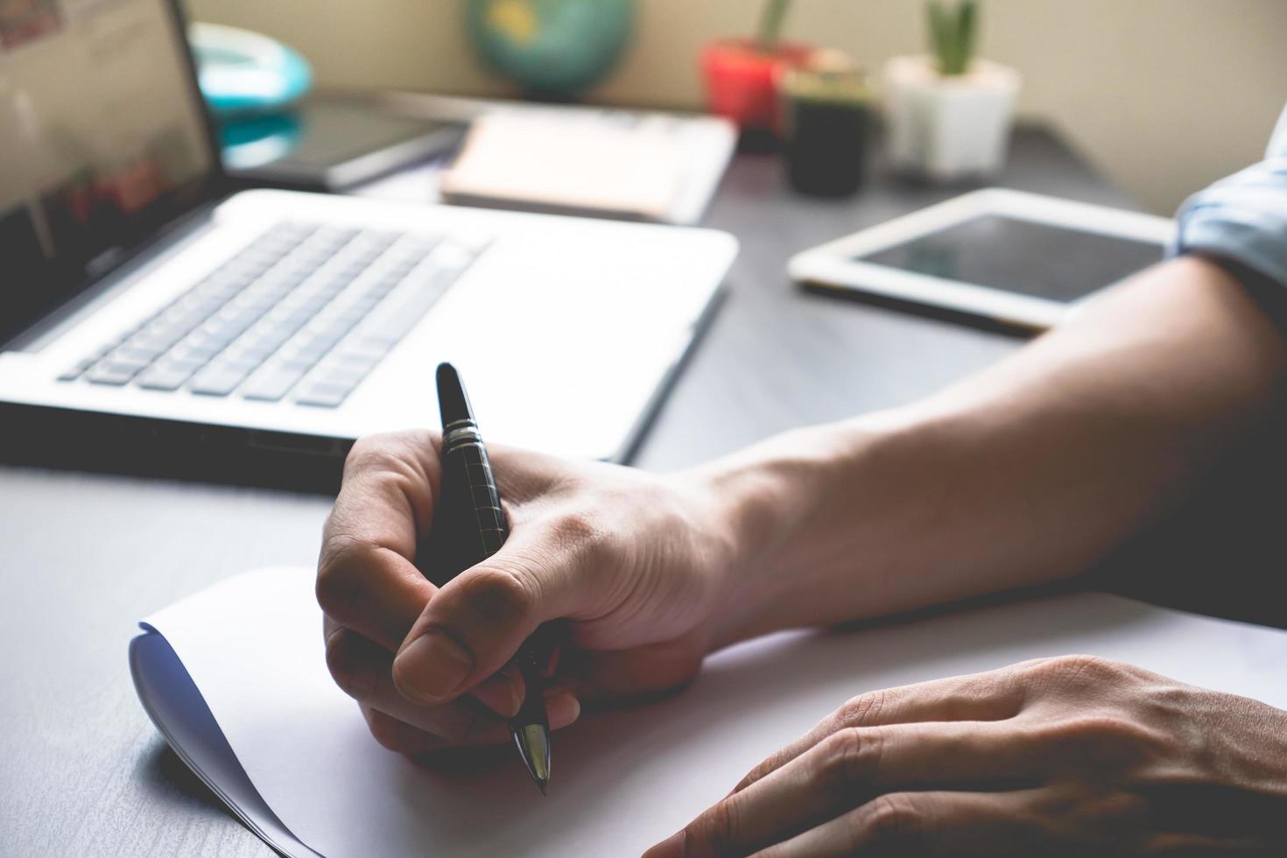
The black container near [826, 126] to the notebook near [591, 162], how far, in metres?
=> 0.137
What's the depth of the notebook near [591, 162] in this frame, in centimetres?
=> 91.5
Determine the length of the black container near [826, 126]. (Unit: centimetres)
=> 8.3
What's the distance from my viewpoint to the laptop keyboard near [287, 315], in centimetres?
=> 69.7
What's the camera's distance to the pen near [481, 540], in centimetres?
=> 54.1
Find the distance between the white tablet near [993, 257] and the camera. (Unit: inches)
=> 32.7
